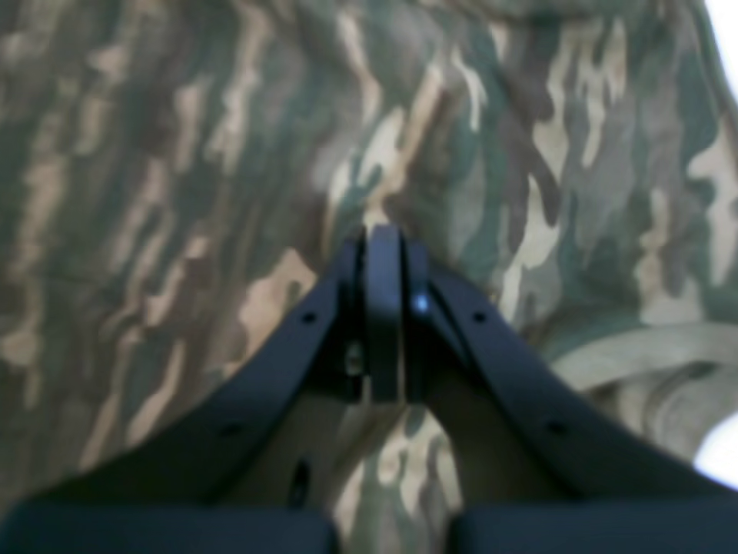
* **true distance the surface at (613, 48) to the surface at (638, 255):** 3.9 in
* **measured distance the surface at (689, 270) to the surface at (664, 161):** 2.0 in
* **the surface at (664, 161) camera distance:** 7.2 in
* **depth reading for the surface at (613, 48):** 7.6 in
* **distance the surface at (529, 399) to the surface at (649, 99):** 7.7 in
